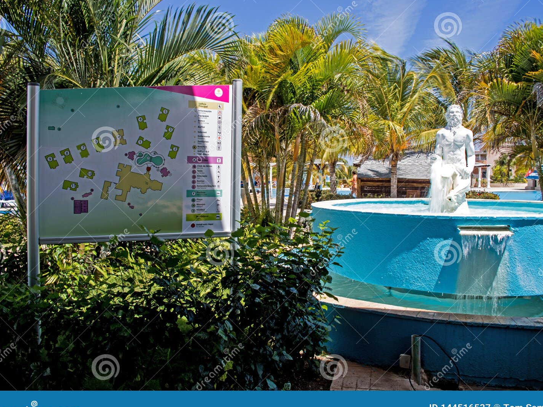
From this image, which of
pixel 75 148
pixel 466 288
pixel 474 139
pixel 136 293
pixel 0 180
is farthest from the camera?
pixel 474 139

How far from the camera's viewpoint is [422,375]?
12.1 feet

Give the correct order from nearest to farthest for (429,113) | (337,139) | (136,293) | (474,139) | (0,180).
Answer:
1. (136,293)
2. (0,180)
3. (337,139)
4. (429,113)
5. (474,139)

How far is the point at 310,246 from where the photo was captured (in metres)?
3.24

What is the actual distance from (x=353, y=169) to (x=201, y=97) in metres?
31.4

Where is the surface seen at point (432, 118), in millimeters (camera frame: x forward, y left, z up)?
(22902, -8965, 4735)

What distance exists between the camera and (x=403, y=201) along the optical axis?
10.3 meters

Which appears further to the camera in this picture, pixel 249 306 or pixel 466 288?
pixel 466 288

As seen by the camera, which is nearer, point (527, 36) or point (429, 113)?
point (527, 36)

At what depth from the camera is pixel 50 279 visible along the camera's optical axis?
4855 millimetres

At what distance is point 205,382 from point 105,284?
105 inches

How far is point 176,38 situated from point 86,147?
3.01 meters

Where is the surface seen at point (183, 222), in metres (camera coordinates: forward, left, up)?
(3.62, 0.77, -0.16)

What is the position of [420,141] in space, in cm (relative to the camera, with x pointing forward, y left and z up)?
(2137, -769, 322)

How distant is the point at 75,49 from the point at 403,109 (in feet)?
53.9

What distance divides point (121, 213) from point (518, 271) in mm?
4629

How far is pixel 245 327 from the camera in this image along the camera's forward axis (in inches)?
118

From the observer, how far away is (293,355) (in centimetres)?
318

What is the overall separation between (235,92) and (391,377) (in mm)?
2934

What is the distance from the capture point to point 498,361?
371 cm

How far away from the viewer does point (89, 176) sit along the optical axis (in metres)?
3.46

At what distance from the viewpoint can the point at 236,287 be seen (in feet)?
9.60

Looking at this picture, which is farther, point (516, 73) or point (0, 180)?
point (516, 73)
